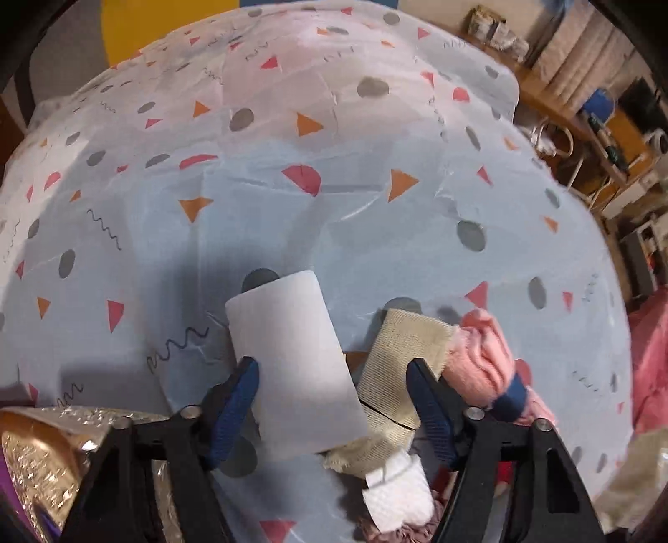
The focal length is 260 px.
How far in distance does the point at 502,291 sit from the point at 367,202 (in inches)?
5.37

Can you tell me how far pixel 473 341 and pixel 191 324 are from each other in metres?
0.178

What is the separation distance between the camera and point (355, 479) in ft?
0.446

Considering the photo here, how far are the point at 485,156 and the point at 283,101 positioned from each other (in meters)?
0.229

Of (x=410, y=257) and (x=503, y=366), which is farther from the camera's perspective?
(x=410, y=257)

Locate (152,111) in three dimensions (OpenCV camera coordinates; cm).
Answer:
(-26.2, -26.4, 23.4)

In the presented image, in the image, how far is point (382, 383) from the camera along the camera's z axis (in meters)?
0.143

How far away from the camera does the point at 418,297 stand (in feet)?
0.572

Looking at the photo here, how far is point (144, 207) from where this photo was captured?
6.59 inches

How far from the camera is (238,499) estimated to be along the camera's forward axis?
0.121m

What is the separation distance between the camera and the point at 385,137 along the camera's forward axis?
18.3 centimetres

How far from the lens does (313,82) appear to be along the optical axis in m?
0.192

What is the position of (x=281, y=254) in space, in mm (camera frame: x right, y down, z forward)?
(-34, -26, 172)

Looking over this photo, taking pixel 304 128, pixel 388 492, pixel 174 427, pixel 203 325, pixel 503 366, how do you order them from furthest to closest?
pixel 304 128
pixel 203 325
pixel 503 366
pixel 388 492
pixel 174 427

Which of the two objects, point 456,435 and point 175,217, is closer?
point 456,435

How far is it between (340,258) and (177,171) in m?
0.173

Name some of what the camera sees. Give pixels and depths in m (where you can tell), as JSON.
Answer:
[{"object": "beige cloth", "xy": [400, 368]}, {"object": "gold box", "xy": [37, 455]}, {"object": "white roll", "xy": [397, 497], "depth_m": 0.105}]

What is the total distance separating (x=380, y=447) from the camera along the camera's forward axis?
11.8cm
